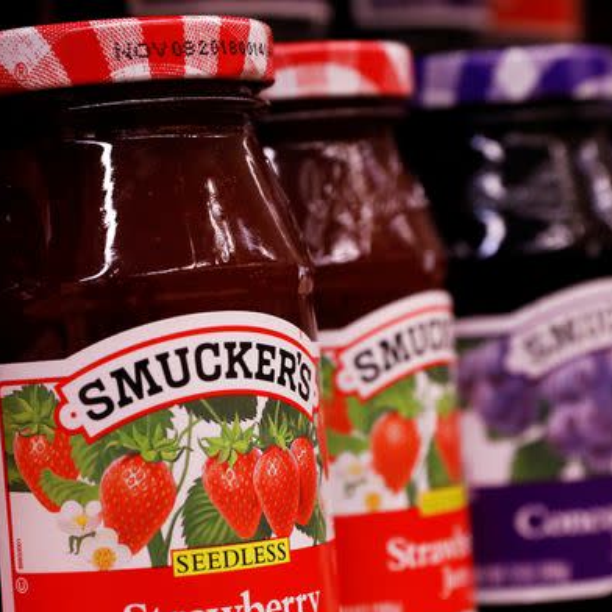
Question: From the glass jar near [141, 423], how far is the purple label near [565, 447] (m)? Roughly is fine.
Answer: Approximately 0.15 m.

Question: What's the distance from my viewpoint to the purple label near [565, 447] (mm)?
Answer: Approximately 595 mm.

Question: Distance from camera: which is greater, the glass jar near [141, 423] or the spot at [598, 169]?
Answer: The spot at [598, 169].

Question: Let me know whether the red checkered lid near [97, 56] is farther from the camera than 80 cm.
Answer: No.

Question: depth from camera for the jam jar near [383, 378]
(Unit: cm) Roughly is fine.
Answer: Approximately 55 cm.

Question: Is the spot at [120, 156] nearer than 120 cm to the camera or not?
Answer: Yes.

